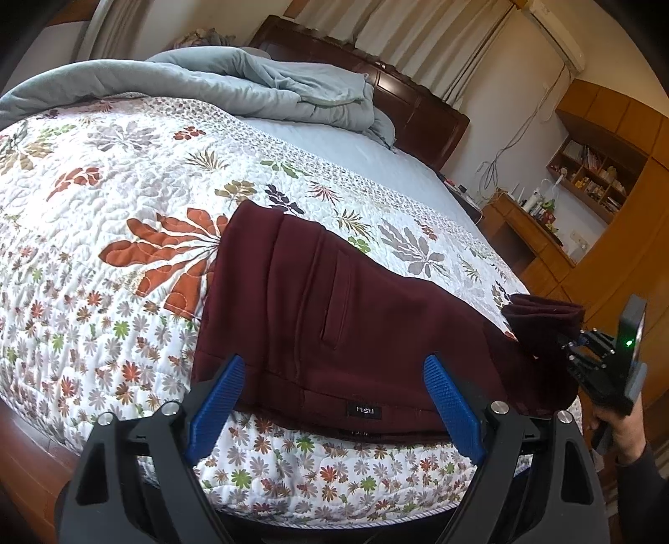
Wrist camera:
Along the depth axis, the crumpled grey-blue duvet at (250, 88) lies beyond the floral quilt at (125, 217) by 45 cm.
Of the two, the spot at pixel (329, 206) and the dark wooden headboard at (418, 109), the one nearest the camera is the spot at pixel (329, 206).
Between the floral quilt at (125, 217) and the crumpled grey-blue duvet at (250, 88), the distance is 74 cm.
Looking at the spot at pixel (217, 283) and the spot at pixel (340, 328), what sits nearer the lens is the spot at pixel (217, 283).
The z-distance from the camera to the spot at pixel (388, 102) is 154 cm.
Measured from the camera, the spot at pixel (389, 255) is 43 cm away.
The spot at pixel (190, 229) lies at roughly 23 cm from the camera.
